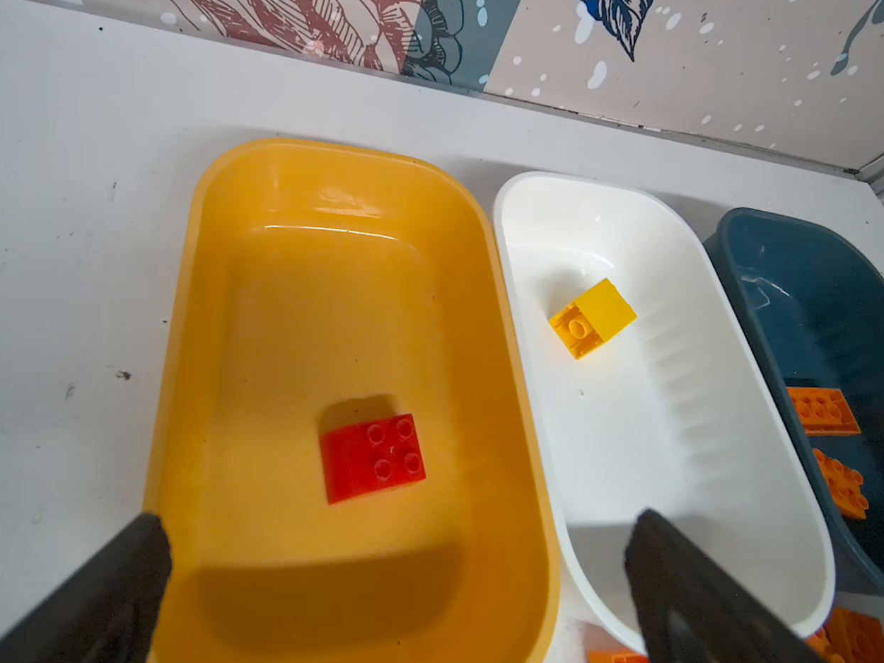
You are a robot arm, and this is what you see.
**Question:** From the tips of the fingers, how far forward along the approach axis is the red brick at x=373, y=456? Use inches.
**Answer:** About 4.3 inches, forward only.

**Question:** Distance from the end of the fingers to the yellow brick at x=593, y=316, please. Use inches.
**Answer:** Roughly 9.9 inches.

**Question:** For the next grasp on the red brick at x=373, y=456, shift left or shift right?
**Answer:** I'd say left.

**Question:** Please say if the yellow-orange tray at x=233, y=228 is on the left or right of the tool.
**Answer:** Should be left.

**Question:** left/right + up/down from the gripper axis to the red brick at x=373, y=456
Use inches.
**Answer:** Go 0.4 inches left and 4.0 inches down.

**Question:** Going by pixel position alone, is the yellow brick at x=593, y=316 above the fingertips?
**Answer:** Yes.

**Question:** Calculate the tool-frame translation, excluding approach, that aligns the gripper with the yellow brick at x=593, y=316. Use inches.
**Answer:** You'd move 5.1 inches right and 3.2 inches down.

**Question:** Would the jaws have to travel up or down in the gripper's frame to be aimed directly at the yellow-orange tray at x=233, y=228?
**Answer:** Move the gripper down.

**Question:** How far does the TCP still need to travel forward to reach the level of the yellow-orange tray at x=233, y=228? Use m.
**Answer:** Roughly 0.197 metres.

